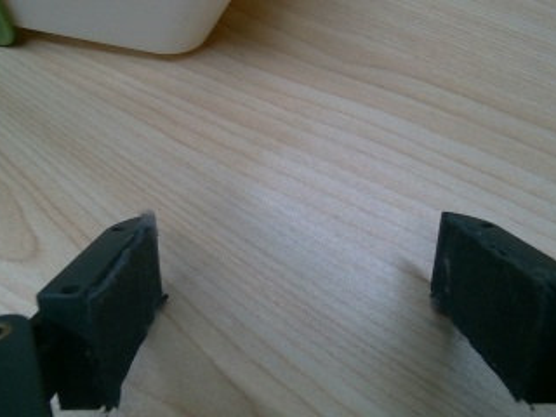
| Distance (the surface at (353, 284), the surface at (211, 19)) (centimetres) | 11.3 |
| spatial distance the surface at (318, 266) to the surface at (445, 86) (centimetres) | 9.5 |
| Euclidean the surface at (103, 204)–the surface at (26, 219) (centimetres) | 2.5 |
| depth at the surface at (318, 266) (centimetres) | 11.6 |
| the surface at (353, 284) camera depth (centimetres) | 11.4 |
